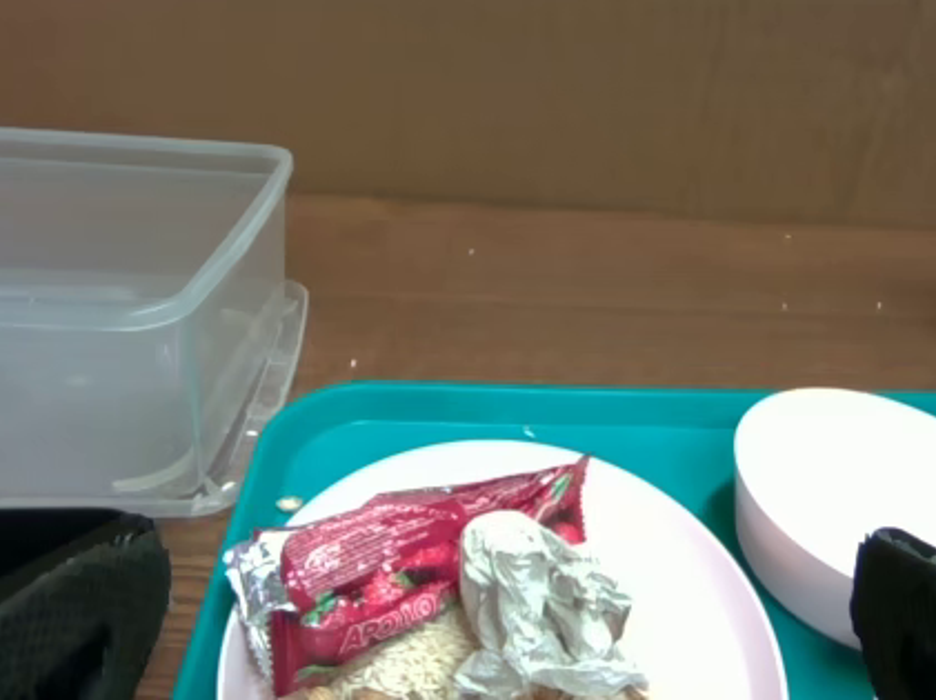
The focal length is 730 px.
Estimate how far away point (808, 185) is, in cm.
62.3
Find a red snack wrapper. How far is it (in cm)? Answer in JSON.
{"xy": [370, 570], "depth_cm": 23.3}
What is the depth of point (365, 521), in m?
0.242
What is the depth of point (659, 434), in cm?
36.9
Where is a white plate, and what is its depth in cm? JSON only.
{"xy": [701, 643], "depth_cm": 26.3}
